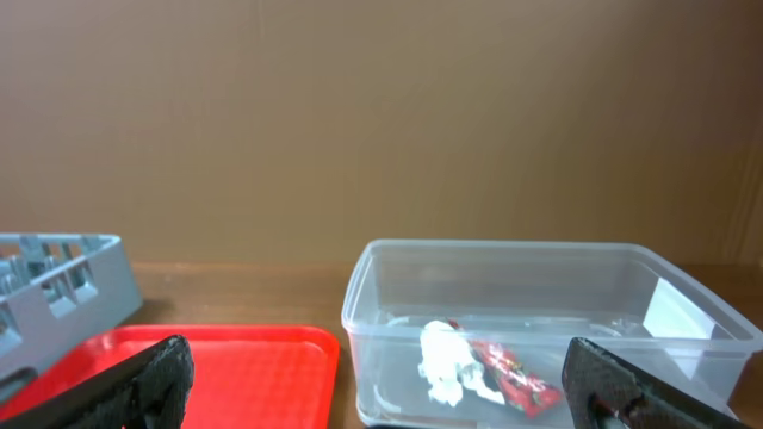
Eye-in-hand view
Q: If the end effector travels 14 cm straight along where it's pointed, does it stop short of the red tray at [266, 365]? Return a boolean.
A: True
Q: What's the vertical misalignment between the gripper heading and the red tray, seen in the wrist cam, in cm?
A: Down 25 cm.
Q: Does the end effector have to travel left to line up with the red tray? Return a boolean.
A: True
